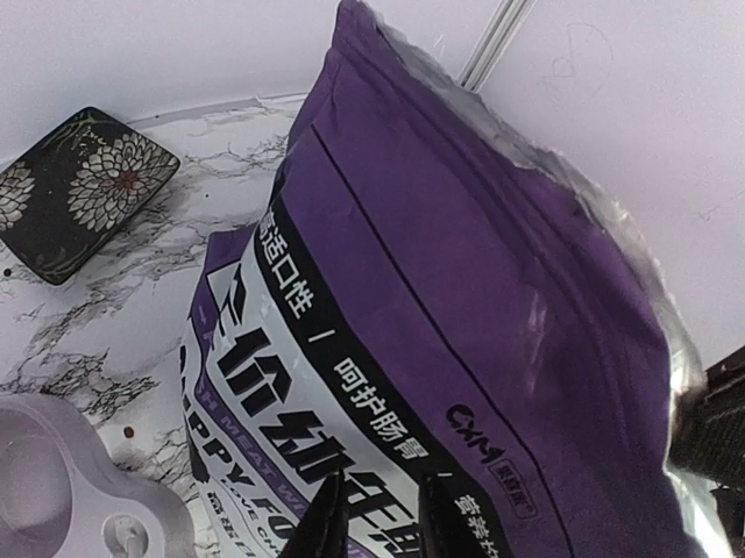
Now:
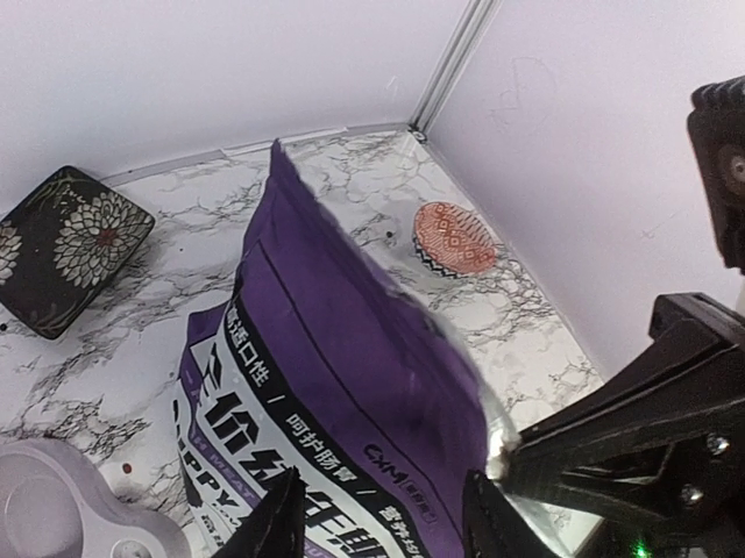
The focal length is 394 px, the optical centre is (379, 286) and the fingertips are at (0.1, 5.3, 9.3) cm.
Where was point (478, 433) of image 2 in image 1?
[648, 375]
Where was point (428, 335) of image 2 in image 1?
[578, 224]
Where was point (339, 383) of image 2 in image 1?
[421, 309]
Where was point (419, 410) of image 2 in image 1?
[540, 351]
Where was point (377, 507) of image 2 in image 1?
[450, 496]
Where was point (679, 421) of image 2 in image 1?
out of view
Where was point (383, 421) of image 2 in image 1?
[482, 369]
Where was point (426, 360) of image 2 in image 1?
[565, 269]
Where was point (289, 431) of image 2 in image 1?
[336, 385]
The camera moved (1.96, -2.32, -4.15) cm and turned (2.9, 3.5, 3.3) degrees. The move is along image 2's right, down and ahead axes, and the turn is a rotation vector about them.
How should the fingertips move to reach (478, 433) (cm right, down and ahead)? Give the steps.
Same point in image 1: (648, 375)
Lens distortion: too large to triangulate
Estimated depth ≈ 10.2 cm
Right of the camera ≈ 2.8 cm
Down from the camera ≈ 4.1 cm
From the fingertips = (right, down, depth) - fingertips = (2.8, 4.1, 10.2) - (0.1, 5.3, 9.3) = (2.7, -1.2, 0.9) cm
Would the fingertips close on that exact spot? maybe
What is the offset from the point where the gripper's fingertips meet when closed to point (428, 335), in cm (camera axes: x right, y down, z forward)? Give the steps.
Same point in image 1: (578, 224)
Lens distortion: too large to triangulate
Estimated depth ≈ 11.0 cm
Right of the camera = (x - centre x) × depth / focal length = (428 - 379) × 11.0 / 394 = 1.4 cm
Down from the camera = (y - centre y) × depth / focal length = (335 - 286) × 11.0 / 394 = 1.4 cm
From the fingertips = (right, down, depth) - fingertips = (1.4, 1.4, 11.0) - (0.1, 5.3, 9.3) = (1.3, -3.9, 1.7) cm
Would the fingertips close on that exact spot? no
